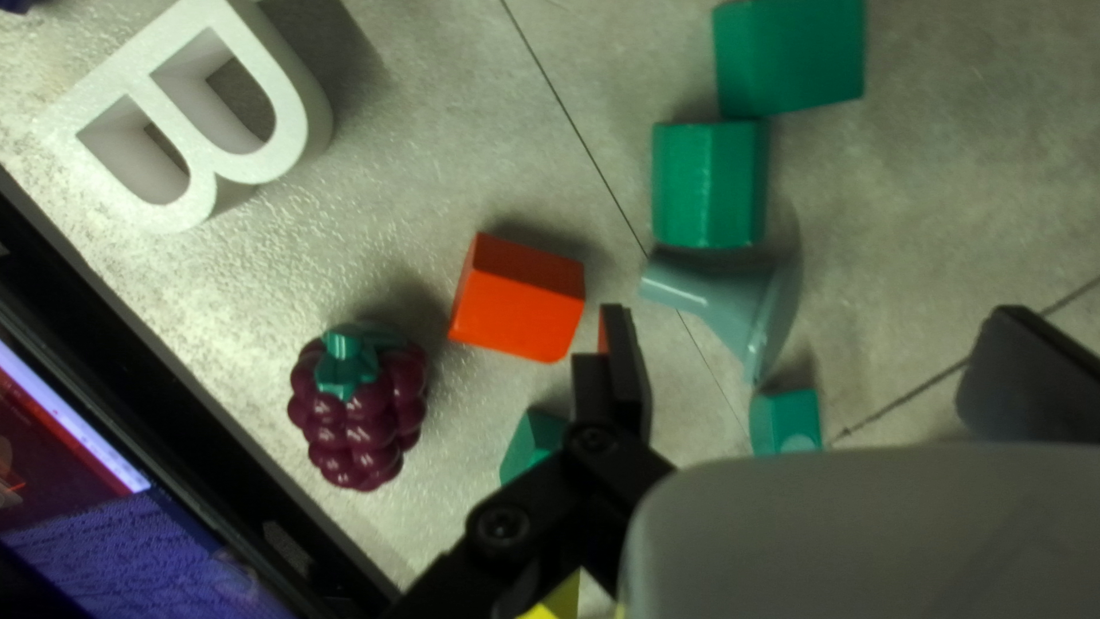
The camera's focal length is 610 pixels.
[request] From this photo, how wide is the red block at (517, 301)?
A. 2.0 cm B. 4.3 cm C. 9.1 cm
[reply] B.
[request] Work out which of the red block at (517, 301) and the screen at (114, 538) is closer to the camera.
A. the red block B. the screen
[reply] A.
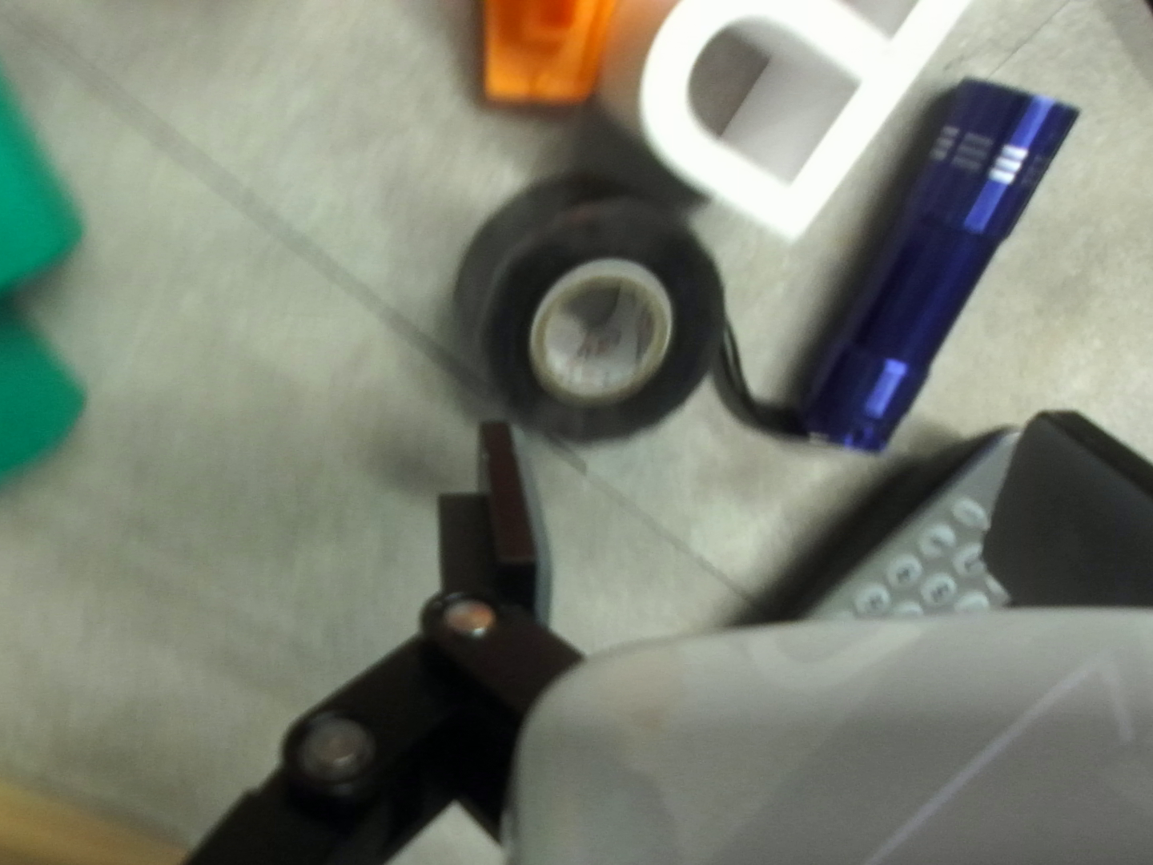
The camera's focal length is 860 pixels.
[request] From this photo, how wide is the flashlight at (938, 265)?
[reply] 2.4 cm
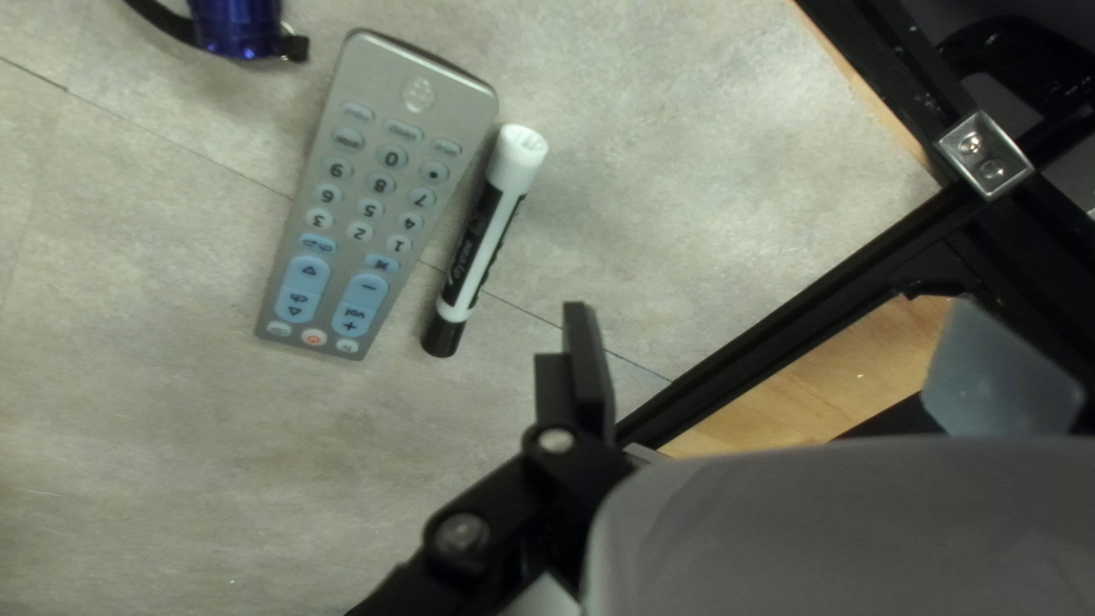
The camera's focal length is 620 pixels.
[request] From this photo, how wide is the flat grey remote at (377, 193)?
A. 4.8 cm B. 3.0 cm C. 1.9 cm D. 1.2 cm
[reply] A.
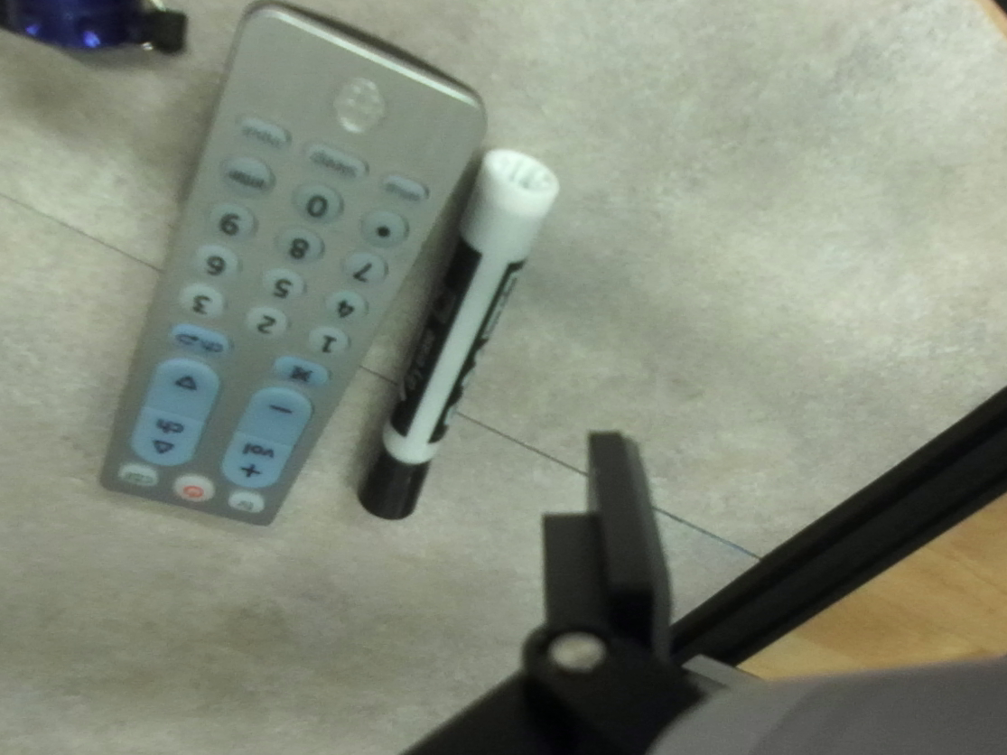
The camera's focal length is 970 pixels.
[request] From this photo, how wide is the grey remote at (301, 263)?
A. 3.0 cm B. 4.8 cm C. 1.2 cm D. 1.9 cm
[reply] B.
